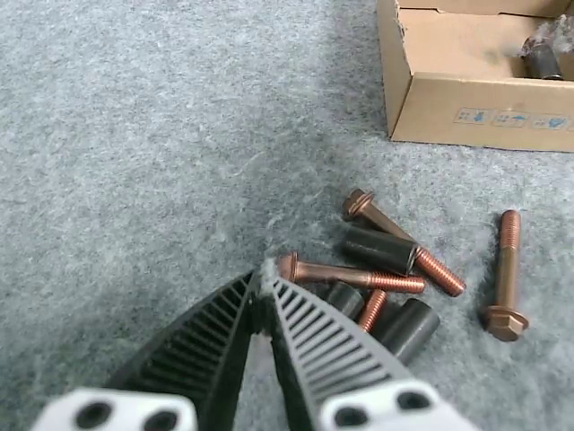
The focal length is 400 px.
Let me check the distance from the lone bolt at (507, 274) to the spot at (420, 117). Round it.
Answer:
10 centimetres
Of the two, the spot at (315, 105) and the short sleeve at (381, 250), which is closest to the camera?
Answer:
the short sleeve at (381, 250)
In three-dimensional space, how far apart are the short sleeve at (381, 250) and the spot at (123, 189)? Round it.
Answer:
15 centimetres
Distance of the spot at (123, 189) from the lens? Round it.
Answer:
23 centimetres
